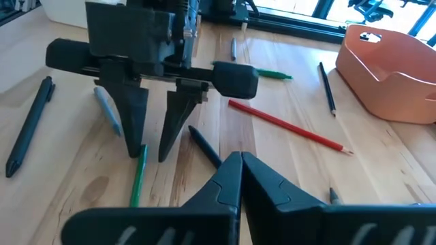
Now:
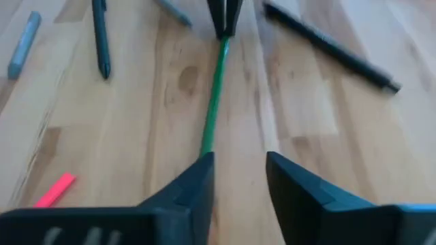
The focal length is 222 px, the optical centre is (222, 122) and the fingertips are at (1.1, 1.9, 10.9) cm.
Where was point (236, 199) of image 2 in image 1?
out of view
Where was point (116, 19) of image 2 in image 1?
[54, 113]
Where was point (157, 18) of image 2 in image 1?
[93, 120]
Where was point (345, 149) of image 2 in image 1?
out of view
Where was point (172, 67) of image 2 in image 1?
[85, 174]
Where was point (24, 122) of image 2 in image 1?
out of view
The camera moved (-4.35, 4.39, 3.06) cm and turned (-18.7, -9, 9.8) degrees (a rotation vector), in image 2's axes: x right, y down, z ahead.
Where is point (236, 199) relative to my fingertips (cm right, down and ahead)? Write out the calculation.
Same point in image 1: out of view, so can't triangulate
Depth ≈ 13.7 cm
Right of the camera = (x − centre x) × depth ÷ focal length = (236 − 222) × 13.7 ÷ 222 = 0.9 cm
Down from the camera = (y − centre y) × depth ÷ focal length = (199 − 122) × 13.7 ÷ 222 = 4.8 cm
Offset = (right, down, depth) − fingertips = (0.9, 4.8, 13.7) − (1.1, 1.9, 10.9) = (-0.2, 2.9, 2.8) cm
Between the fingers? no
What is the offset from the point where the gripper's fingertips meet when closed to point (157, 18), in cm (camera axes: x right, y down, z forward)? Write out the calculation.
Same point in image 1: (93, 120)
Lens distortion: small
Without the rotation = (93, 120) rotated by (18.7, 9, -9.8) degrees = (127, 67)
Disparity in y = 67 − 18 = 49 px
Pixels from centre = 67 − 122 = -55 px
Depth = (focal length × move down − pixels from centre × move ahead) ÷ disparity = (222 × 4.39 − (-55) × 3.06) ÷ 49 = (974.58 − (-168.3)) ÷ 49 = 1142.88 ÷ 49 = 23.3 cm
Right of the camera ≈ -6.9 cm
Down from the camera ≈ -11.1 cm
Offset = (right, down, depth) − fingertips = (-6.9, -11.1, 23.3) − (1.1, 1.9, 10.9) = (-8.0, -13.0, 12.4) cm
Between the fingers? no
